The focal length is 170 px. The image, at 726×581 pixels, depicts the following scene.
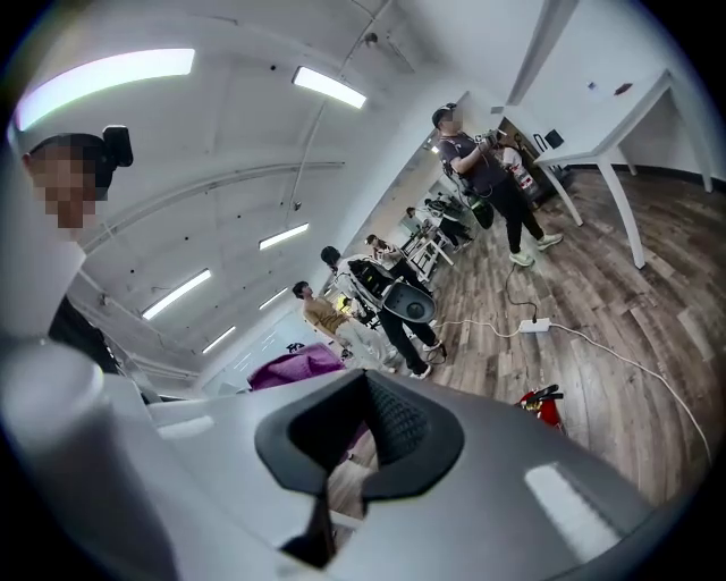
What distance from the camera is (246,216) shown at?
2839 mm

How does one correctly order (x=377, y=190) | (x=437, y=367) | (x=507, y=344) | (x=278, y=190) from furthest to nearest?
(x=377, y=190)
(x=278, y=190)
(x=437, y=367)
(x=507, y=344)

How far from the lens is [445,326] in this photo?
74.96 inches

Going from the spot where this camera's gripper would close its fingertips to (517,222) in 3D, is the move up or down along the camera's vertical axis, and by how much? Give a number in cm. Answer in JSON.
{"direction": "up", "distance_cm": 67.0}

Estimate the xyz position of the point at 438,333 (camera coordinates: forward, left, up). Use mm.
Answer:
(1916, -846, -548)

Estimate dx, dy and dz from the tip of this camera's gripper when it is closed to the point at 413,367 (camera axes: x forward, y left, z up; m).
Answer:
(1.414, -0.448, -0.712)

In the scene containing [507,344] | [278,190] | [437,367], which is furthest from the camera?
[278,190]

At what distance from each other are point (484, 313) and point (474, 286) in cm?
64.2

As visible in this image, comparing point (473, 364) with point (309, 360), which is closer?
point (309, 360)

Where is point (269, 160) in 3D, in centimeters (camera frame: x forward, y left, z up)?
(211.9, 153.4, 198.6)

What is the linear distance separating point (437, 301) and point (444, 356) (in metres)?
1.287

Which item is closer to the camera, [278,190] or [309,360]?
[309,360]

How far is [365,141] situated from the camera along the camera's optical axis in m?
3.001

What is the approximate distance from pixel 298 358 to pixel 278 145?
321.7cm

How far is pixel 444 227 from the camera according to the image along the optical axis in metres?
3.510

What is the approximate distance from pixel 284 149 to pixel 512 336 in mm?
3702

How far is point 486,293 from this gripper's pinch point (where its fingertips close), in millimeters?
2076

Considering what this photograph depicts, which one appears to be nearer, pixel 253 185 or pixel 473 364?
pixel 473 364

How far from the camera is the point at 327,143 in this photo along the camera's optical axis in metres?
2.664

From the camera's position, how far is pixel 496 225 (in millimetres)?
2801

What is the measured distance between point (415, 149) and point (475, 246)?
2.200 m

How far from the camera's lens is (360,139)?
9.891 ft

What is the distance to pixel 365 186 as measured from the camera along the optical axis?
142.85 inches

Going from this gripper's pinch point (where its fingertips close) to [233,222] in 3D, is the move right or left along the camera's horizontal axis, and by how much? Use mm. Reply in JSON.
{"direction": "left", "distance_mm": 2548}

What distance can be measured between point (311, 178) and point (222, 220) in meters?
1.953

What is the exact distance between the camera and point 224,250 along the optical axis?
296.5cm

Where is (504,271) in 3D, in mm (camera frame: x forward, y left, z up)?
(1659, -1570, 174)
